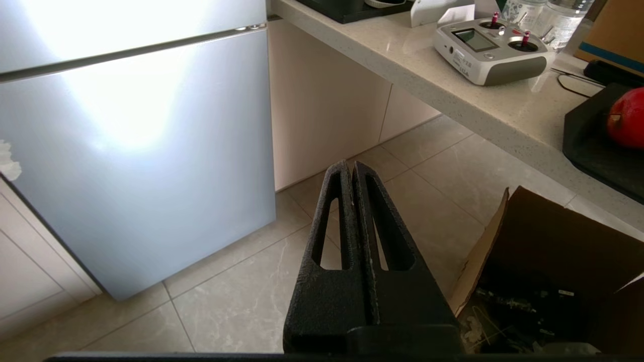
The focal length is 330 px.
Less than 70cm between the lens and the black tray near 593,146?
Yes
I want to know how far point 290,123 is from the camera. Round it. Reply in plain English.
Point 290,123 lies at roughly 114cm from the camera.
Which is nearer to us in this shot, point 591,171 or point 472,80? Reply in plain English.
Between point 591,171 and point 472,80, the lens is nearest to point 591,171.
